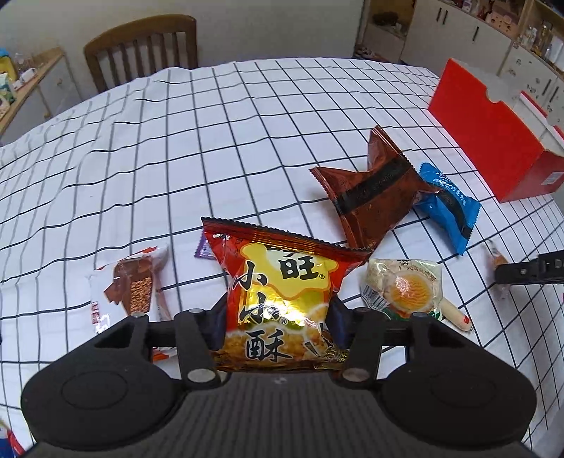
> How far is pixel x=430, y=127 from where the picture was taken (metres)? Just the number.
0.321
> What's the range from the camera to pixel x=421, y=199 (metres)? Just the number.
0.207
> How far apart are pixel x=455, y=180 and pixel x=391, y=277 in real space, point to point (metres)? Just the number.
0.194
